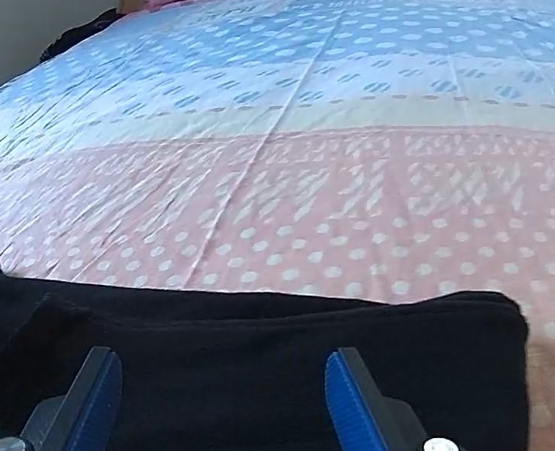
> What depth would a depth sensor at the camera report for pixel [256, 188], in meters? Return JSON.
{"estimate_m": 0.360}
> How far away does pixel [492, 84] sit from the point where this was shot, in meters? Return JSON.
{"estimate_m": 0.468}
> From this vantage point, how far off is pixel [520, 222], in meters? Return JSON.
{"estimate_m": 0.263}
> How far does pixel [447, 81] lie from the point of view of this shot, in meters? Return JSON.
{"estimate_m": 0.484}
